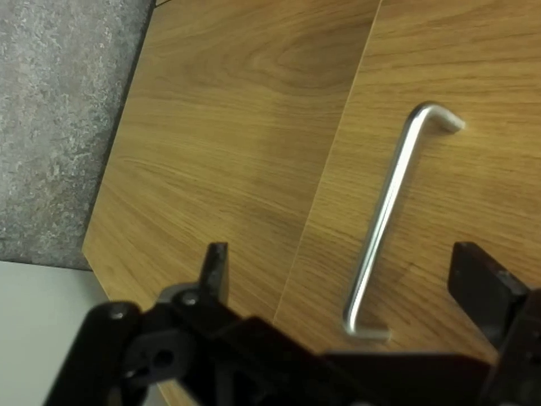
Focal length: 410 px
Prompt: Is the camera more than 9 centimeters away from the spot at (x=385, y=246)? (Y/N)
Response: Y.

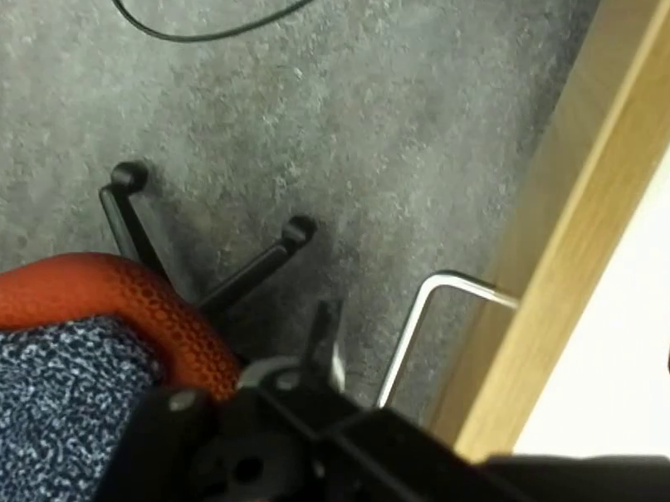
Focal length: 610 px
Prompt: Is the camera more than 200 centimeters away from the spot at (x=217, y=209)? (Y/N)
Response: N.

